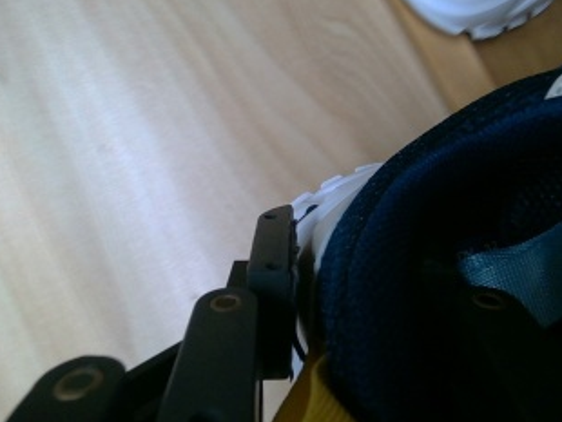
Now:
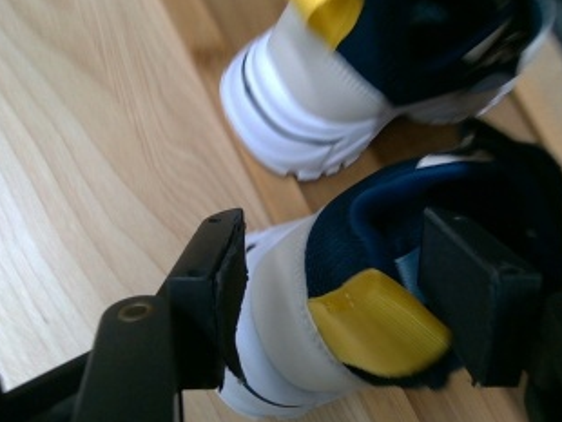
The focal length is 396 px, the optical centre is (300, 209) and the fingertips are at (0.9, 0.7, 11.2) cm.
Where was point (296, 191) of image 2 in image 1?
[470, 53]
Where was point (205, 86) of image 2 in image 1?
out of view
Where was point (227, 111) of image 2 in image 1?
out of view
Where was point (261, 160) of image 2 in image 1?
[431, 20]
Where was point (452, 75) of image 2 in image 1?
out of view
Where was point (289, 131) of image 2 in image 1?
out of view
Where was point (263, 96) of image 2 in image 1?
out of view
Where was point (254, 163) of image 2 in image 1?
[421, 26]
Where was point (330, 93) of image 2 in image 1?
out of view
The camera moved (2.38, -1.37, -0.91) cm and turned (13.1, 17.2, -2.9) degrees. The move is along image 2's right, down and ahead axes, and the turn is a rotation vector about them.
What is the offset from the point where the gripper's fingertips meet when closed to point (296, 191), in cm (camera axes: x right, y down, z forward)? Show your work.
In image 1: (470, 53)
Lens distortion: small
Without the rotation = (470, 53) rotated by (-13.1, -17.2, 2.9) degrees = (341, 163)
Shift in x = 341 − 296 = 45 px
Pixels from centre = 341 − 300 = 41 px
Depth = (focal length × move right − pixels from centre × move ahead) ÷ shift = (396 × 2.38 − 41 × (-0.91)) ÷ 45 = (942.48 − (-37.31)) ÷ 45 = 979.79 ÷ 45 = 21.8 cm
Right of the camera = (x − centre x) × depth ÷ focal length = (296 − 300) × 21.8 ÷ 396 = -0.2 cm
Down from the camera = (y − centre y) × depth ÷ focal length = (191 − 209) × 21.8 ÷ 396 = -1.0 cm
From the fingertips = (right, down, depth) − fingertips = (-0.2, -1.0, 21.8) − (0.9, 0.7, 11.2) = (-1.1, -1.7, 10.6) cm
Between the fingers? no
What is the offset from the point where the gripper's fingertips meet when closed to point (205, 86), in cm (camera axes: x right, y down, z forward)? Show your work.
In image 1: out of view, so can't triangulate
Depth by eye ≈ 22.4 cm
Right of the camera = (x − centre x) × depth ÷ focal length = (205 − 300) × 22.4 ÷ 396 = -5.4 cm
Down from the camera = (y − centre y) × depth ÷ focal length = (86 − 209) × 22.4 ÷ 396 = -7.0 cm
From the fingertips = (right, down, depth) − fingertips = (-5.4, -7.0, 22.4) − (0.9, 0.7, 11.2) = (-6.3, -7.7, 11.2) cm
Between the fingers? no
